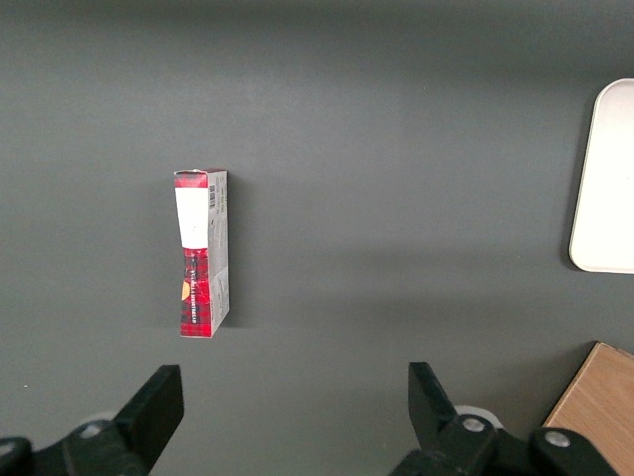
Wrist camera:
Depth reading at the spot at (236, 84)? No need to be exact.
0.51 m.
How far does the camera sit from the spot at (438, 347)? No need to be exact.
0.58 m.
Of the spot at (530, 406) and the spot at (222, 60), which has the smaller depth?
The spot at (222, 60).
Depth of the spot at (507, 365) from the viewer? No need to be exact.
0.58 m.
